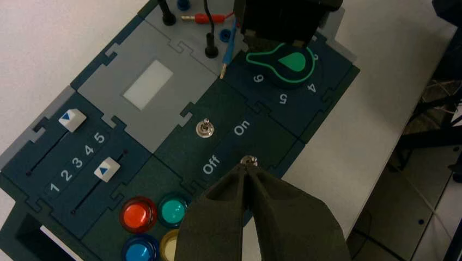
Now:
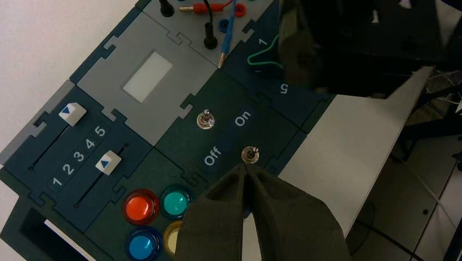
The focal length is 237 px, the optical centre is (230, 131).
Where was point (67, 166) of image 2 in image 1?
[65, 172]
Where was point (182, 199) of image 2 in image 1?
[180, 207]
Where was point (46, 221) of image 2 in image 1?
[42, 227]
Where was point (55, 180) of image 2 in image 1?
[52, 186]
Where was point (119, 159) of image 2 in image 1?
[118, 166]
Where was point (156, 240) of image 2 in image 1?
[153, 248]
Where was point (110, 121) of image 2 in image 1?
[110, 128]
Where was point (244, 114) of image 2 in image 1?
[244, 123]
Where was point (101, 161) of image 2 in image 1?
[100, 168]
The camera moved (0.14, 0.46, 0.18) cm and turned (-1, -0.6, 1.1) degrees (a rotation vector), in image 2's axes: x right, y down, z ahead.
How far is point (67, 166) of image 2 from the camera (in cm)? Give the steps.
In image 1: (65, 172)
Lens distortion: small
Without the rotation = (65, 172) rotated by (1, 0.6, -1.1) degrees = (70, 171)
Parallax in y = 171 - 166 = 5 px, too small to triangulate
Depth ≈ 22.4 cm
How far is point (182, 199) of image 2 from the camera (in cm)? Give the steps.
In image 1: (180, 207)
Lens distortion: small
Without the rotation = (180, 207) rotated by (1, 0.6, -1.1) degrees = (184, 203)
Parallax in y = 203 - 199 = 4 px, too small to triangulate
Depth ≈ 21.3 cm
